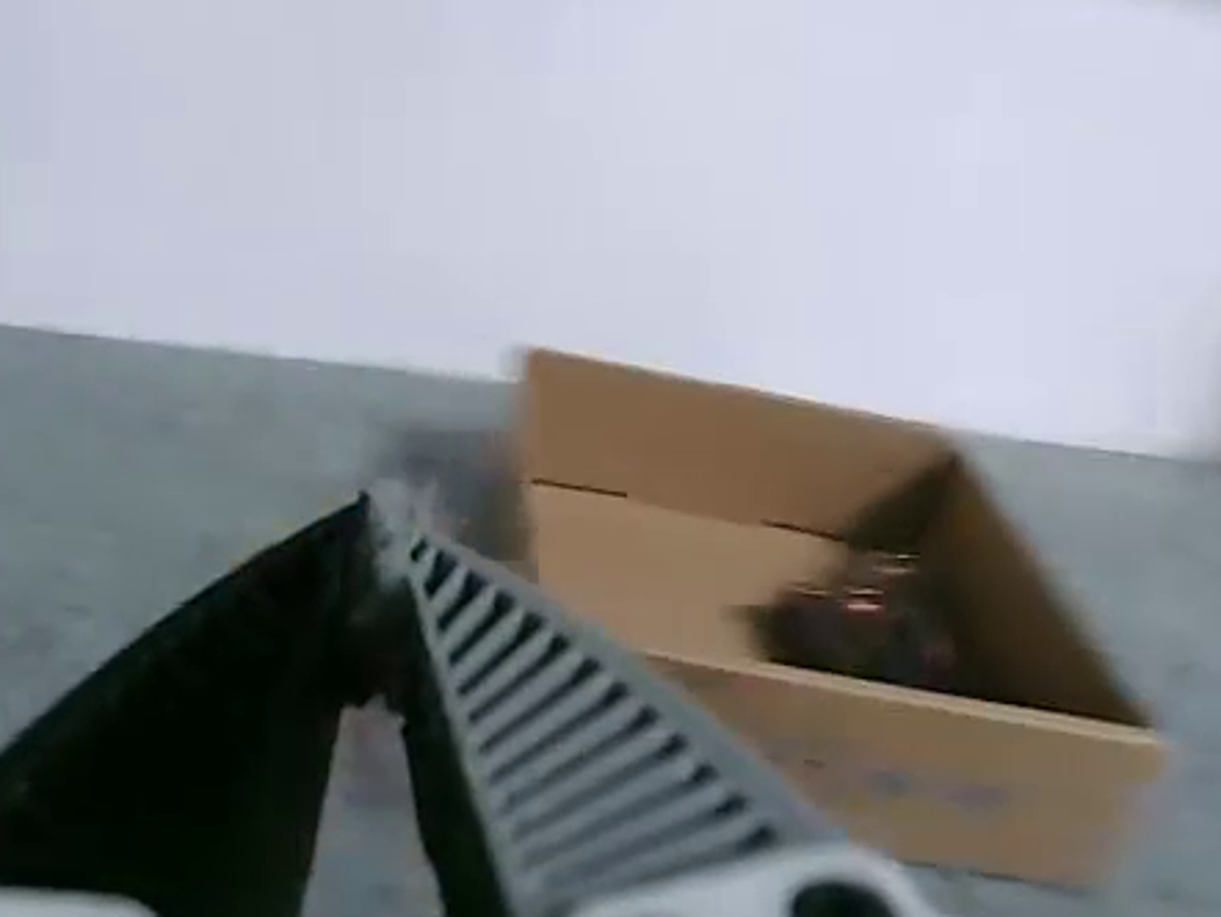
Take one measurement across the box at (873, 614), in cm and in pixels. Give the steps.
True size ≈ 20.6 cm
Opposite edges: (542, 351), (1134, 823)
Apparent size = √((1134 - 542)² + (823 - 351)²) = 757 px
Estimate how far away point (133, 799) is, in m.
0.089
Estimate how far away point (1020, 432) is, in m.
0.541
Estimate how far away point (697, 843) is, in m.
0.083
